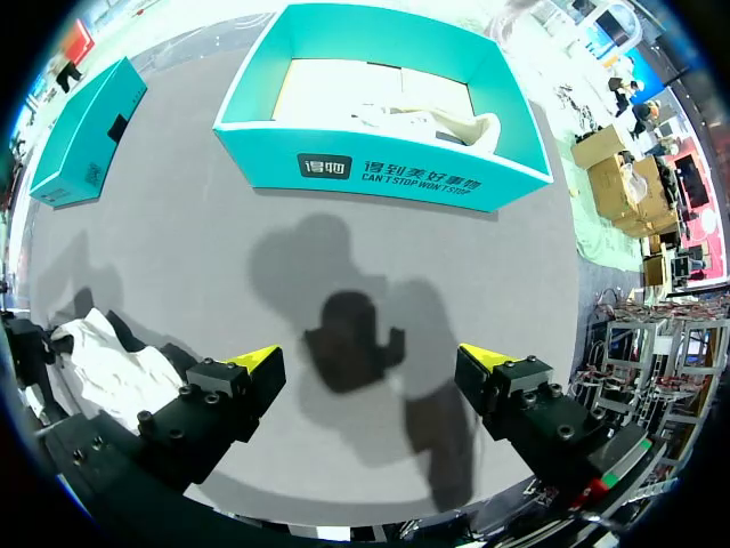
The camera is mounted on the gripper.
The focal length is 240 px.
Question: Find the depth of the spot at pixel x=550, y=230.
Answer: 37.6 centimeters from the camera.

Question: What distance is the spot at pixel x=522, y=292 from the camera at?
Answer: Its depth is about 34.8 centimeters.

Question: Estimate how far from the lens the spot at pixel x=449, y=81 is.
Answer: About 36.8 centimeters from the camera.

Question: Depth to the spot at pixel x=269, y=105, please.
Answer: The depth is 28.5 centimeters.

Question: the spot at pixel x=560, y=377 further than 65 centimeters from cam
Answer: No

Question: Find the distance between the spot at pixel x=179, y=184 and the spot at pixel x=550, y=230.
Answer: Roughly 66.3 centimeters in a straight line.

